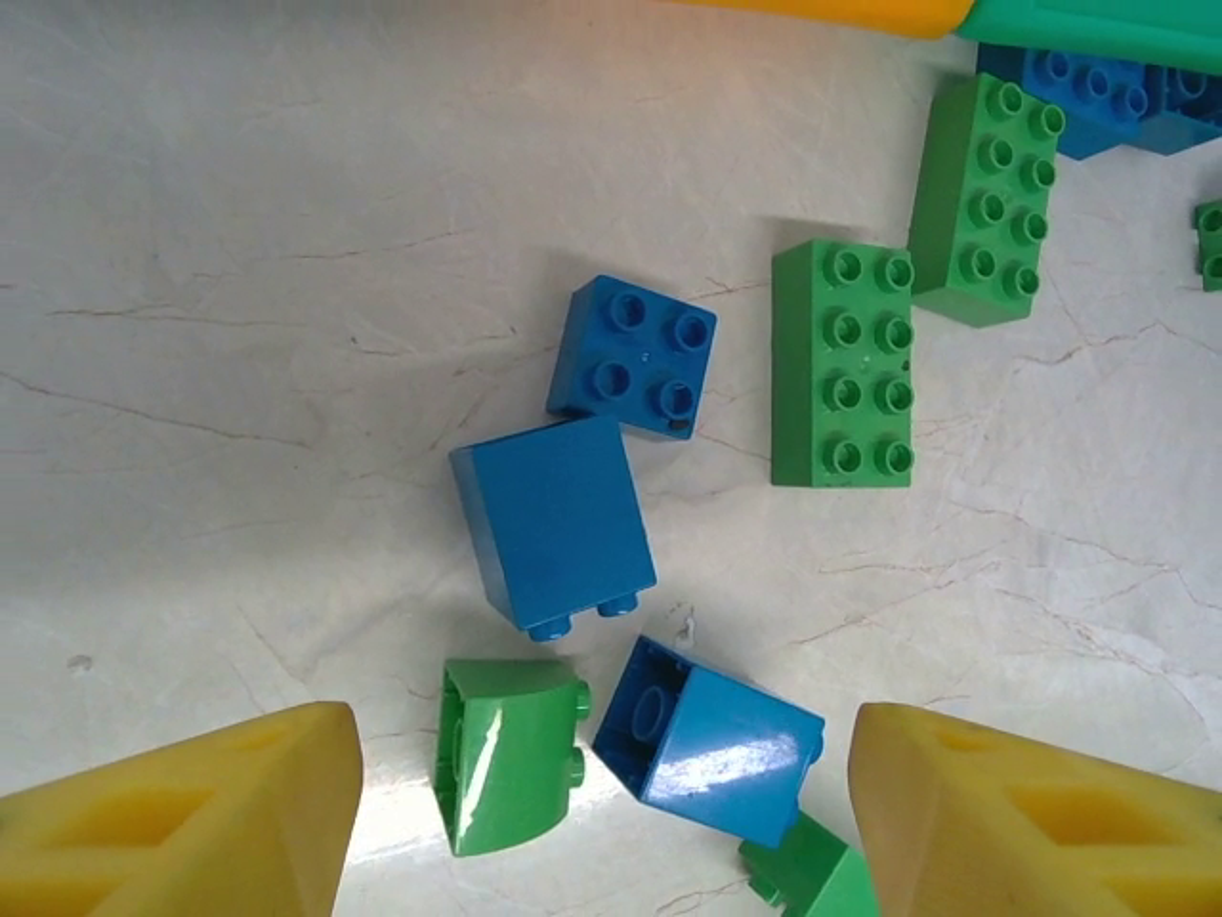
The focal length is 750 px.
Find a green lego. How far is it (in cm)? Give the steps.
Pixel: (842, 310)
Endpoints: (842, 245), (842, 486)
Apparent size = 486 - 245 = 241 px
Real size ≈ 6.1 cm
Distance from the camera = focal length * real size / apparent size = 750 * 6.1 / 241 = 19.0 cm
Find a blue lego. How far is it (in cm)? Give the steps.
Pixel: (548, 497)
Endpoints: (531, 430), (578, 611)
Apparent size = sqrt((578 - 531)^2 + (611 - 430)^2) = 187 px
Real size ≈ 3.8 cm
Distance from the camera = focal length * real size / apparent size = 750 * 3.8 / 187 = 15.2 cm
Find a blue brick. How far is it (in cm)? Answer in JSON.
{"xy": [634, 344], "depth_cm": 17.3}
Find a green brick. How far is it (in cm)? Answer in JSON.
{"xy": [816, 874], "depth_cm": 18.1}
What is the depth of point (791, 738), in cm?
17.2
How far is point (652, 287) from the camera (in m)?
0.20
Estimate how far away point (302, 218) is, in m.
0.17
